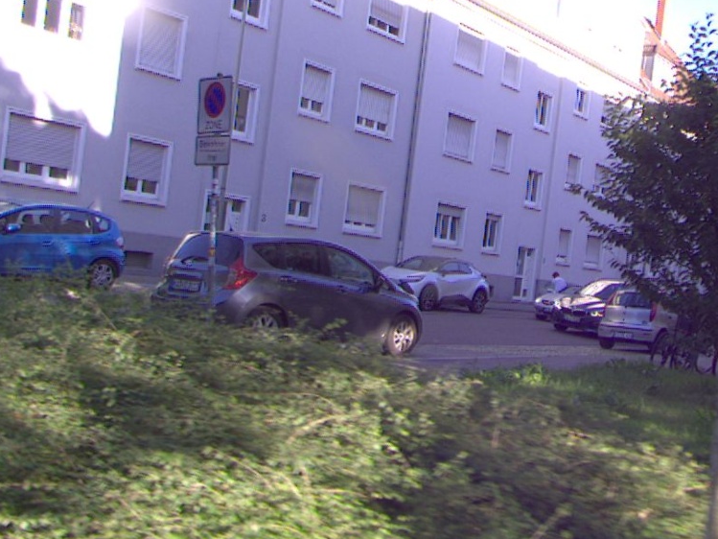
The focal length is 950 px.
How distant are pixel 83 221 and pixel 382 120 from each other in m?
13.0

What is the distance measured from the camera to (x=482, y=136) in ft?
114

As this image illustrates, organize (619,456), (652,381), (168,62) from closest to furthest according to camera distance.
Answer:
(619,456)
(652,381)
(168,62)

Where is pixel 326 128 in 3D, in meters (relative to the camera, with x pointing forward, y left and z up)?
(29.22, 0.87, 4.05)

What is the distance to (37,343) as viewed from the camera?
16.4 ft

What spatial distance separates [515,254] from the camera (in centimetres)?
3717

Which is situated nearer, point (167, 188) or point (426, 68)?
point (167, 188)

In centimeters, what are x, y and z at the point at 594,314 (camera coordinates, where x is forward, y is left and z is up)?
(2449, -623, -115)

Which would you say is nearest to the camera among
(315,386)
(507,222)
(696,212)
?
(315,386)

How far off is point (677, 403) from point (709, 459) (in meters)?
3.07

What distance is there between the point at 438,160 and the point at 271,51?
305 inches

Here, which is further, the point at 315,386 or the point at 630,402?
the point at 630,402

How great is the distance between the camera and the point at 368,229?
103 feet

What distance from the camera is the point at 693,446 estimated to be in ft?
25.0

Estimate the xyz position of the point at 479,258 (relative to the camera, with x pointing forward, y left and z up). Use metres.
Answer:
(35.35, -4.55, 0.40)

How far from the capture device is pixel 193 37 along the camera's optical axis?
83.8ft

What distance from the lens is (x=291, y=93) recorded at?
92.2 ft

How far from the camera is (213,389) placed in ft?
15.1

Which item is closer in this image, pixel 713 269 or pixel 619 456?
pixel 619 456

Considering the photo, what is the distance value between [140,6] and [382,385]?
70.5 ft

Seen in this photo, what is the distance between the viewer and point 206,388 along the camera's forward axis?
15.2ft

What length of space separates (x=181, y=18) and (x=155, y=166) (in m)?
3.66

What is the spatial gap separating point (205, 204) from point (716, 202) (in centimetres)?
1758
